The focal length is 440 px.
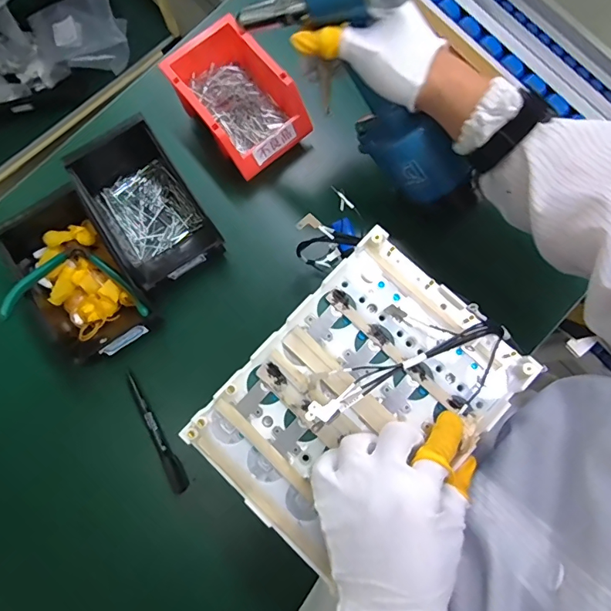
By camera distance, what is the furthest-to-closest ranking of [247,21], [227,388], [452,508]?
[247,21], [227,388], [452,508]

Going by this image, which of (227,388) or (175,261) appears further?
(175,261)

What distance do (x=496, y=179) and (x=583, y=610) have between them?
319 mm

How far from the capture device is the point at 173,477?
1.607 feet

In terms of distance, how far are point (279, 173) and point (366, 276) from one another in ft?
0.854

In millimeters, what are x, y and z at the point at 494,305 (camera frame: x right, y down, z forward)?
(341, -1, 794)

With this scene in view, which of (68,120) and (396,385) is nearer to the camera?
(396,385)

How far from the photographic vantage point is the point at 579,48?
40.84 inches

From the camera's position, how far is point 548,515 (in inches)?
13.68

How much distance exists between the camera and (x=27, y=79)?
1.341 meters

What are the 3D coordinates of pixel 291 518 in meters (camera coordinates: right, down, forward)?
(-0.011, 0.167, 0.344)

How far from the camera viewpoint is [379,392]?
0.359 m

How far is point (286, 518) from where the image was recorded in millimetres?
343

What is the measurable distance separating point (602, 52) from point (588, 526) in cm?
115.5

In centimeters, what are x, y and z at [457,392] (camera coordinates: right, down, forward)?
(12.4, 7.1, 35.7)

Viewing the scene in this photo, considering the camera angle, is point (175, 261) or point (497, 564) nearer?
point (497, 564)

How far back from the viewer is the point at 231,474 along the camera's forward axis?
350mm

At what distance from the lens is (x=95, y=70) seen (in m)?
1.308

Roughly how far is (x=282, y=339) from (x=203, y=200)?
0.275m

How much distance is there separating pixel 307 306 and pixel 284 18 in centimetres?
25.2

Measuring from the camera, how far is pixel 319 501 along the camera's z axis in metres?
0.311

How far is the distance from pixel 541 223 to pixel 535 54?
0.935m

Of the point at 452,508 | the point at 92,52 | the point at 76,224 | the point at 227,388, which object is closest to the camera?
the point at 452,508
